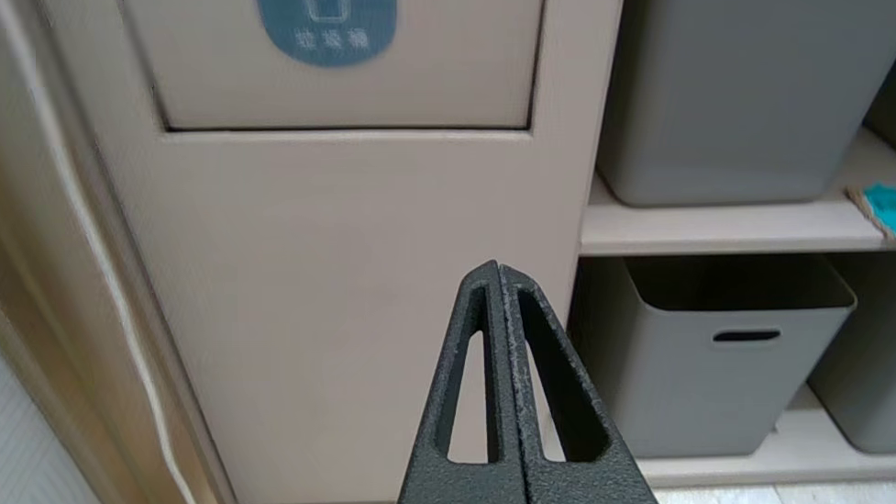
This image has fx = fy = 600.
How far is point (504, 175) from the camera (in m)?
0.52
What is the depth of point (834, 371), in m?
0.93
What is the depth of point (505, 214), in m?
0.55
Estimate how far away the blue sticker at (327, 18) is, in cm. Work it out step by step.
True size ≈ 10.0 cm
Edges: (261, 18), (396, 18)
Size in the image = 396 − 261 = 135 px
Distance = focal length × true size / size in the image = 600 × 10.0 / 135 = 44.4 cm
